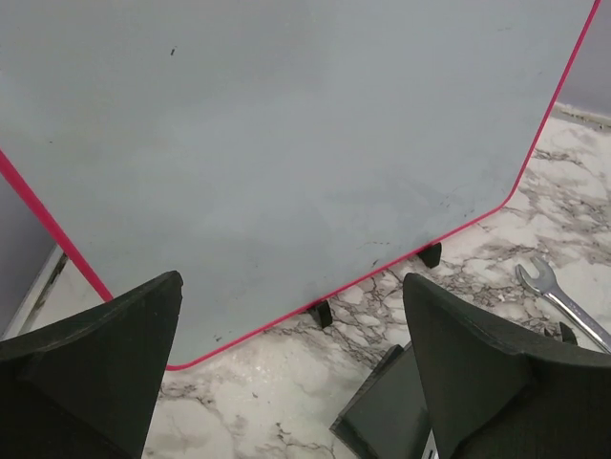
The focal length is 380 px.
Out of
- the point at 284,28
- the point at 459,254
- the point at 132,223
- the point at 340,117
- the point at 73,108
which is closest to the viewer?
the point at 73,108

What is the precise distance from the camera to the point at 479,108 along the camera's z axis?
0.995ft

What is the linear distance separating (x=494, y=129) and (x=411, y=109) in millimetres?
115

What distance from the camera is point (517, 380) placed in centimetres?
6.9

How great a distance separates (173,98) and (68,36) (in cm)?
4.7

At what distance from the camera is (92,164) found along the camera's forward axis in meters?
0.181

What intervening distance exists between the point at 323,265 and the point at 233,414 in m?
0.159

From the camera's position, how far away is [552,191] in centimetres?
49.4

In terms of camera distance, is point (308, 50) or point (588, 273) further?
point (588, 273)

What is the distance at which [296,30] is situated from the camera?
0.189 meters

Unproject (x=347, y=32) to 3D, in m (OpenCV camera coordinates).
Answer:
(0.021, -0.110, 0.203)

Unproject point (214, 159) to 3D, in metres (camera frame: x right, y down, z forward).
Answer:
(-0.054, -0.043, 0.213)

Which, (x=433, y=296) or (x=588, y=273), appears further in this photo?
(x=588, y=273)

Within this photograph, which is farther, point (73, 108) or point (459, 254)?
point (459, 254)

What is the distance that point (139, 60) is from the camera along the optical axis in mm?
163

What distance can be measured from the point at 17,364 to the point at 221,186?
0.170m

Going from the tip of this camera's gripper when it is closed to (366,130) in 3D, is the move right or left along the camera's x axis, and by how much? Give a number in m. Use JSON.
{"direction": "right", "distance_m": 0.046}

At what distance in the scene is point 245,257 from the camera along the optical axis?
0.280 metres

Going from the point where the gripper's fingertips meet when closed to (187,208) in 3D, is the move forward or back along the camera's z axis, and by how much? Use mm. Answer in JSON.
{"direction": "forward", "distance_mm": 77}

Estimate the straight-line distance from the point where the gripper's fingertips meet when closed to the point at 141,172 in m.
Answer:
0.107

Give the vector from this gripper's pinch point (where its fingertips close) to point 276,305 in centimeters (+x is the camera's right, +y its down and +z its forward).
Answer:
(-2.3, 4.6, 19.2)

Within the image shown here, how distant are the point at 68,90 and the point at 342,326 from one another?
1.013ft

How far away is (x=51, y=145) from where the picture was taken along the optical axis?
0.167m

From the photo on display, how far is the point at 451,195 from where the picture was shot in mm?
371

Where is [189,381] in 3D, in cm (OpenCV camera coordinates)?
(-11.1, 13.7, 34.7)

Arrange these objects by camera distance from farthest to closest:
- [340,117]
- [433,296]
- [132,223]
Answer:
[340,117] > [132,223] > [433,296]

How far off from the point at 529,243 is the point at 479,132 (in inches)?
8.04
